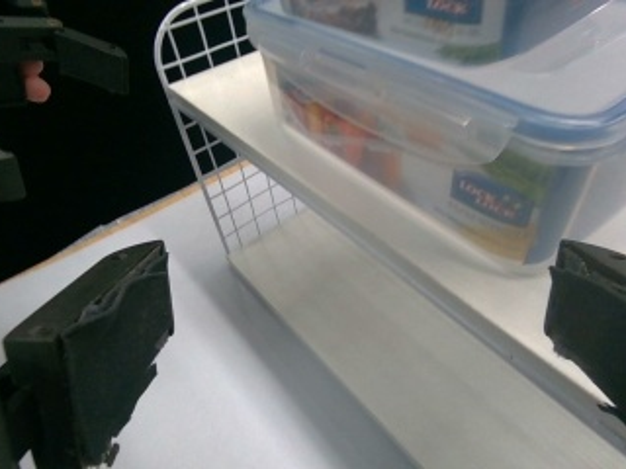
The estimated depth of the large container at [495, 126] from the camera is 122 mm.
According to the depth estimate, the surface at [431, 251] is 172 mm from the camera.
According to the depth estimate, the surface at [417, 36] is 138 mm from the camera.
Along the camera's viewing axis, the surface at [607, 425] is 110 mm out.
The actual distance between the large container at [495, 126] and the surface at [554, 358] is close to 76 mm.
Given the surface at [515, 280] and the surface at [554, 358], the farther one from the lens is the surface at [515, 280].
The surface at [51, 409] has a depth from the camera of 62 mm.
